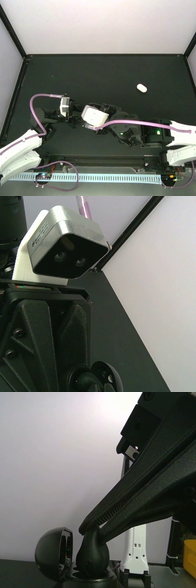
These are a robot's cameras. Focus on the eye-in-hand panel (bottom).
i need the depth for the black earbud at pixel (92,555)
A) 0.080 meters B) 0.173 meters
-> A) 0.080 meters
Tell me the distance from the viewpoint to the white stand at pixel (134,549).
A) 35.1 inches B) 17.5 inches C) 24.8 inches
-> B) 17.5 inches
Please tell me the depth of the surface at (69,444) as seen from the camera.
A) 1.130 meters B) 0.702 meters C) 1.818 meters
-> B) 0.702 meters
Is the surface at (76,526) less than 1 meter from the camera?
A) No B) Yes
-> B) Yes
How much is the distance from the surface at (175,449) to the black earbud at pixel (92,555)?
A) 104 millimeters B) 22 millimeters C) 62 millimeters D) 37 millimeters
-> C) 62 millimeters
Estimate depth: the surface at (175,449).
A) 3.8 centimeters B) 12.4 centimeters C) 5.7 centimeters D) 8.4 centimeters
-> D) 8.4 centimeters
